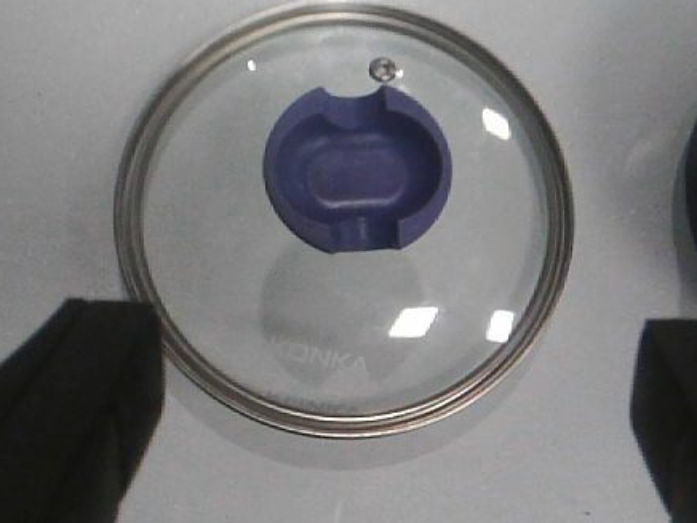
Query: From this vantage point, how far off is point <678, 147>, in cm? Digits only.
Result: 32.0
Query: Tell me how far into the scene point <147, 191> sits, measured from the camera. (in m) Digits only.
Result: 0.308
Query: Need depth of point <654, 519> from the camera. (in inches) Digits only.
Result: 11.6
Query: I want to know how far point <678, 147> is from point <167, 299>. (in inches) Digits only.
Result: 8.5
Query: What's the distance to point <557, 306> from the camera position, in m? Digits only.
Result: 0.307
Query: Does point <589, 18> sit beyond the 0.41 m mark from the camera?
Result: No
